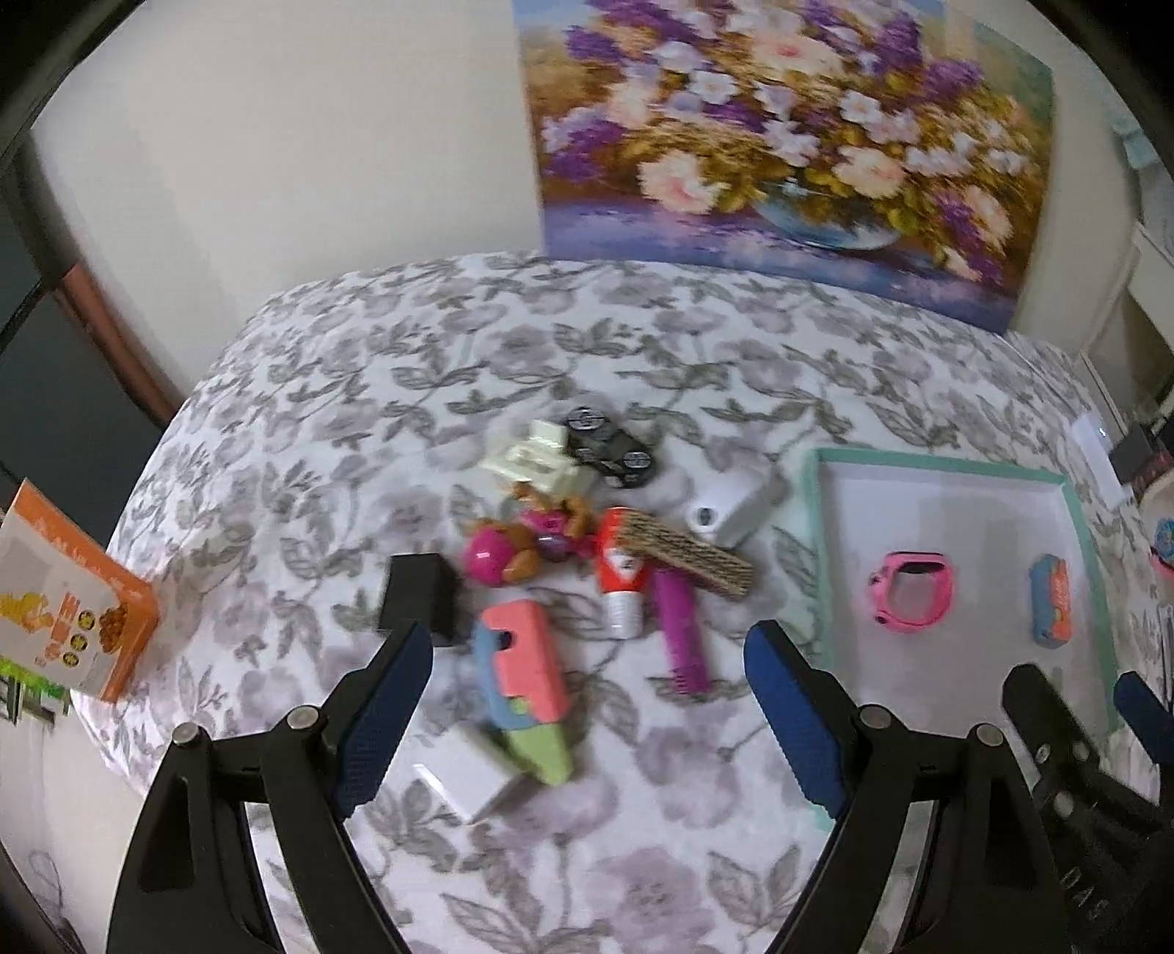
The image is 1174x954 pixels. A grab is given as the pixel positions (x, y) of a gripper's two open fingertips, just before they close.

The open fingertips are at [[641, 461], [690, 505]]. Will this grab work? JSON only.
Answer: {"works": false, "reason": "misses"}

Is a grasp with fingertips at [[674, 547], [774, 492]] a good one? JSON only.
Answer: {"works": true}

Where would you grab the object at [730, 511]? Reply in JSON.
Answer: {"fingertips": [[699, 492], [748, 541]]}

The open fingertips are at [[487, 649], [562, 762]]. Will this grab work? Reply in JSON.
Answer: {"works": false, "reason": "too_narrow"}

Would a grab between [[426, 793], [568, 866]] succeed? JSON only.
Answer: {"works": false, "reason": "slips"}

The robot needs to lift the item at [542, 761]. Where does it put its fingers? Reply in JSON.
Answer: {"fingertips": [[464, 678], [584, 729]]}

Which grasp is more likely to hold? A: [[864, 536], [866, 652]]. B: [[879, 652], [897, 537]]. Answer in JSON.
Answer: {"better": "B", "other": "slips"}

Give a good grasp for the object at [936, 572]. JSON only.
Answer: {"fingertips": [[903, 547], [910, 649]]}

